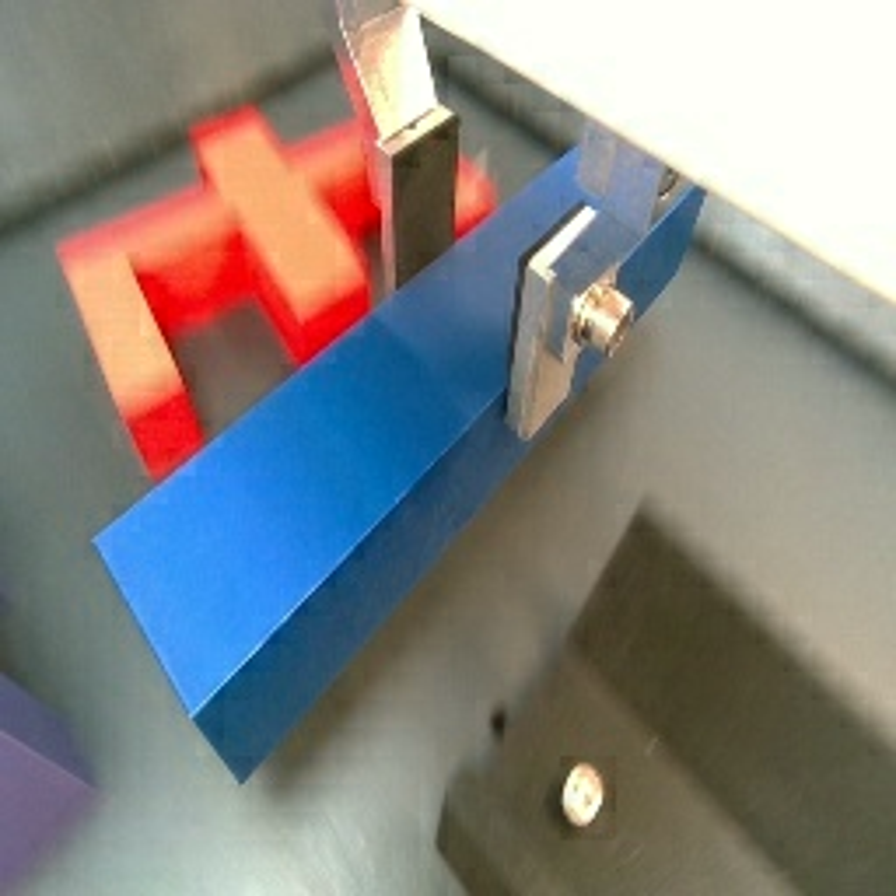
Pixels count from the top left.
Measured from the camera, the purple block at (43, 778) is 0.13 meters away.
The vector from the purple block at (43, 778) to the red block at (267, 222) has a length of 0.16 meters.
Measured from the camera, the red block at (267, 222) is 0.22 meters away.
